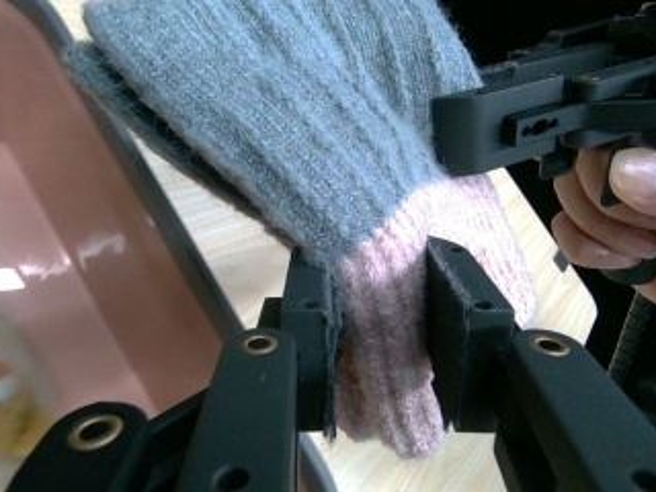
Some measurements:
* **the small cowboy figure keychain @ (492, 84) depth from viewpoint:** Not in frame.
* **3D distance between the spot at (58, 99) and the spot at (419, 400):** 19 cm.
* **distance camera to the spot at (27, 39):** 18 cm.
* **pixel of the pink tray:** (27, 226)
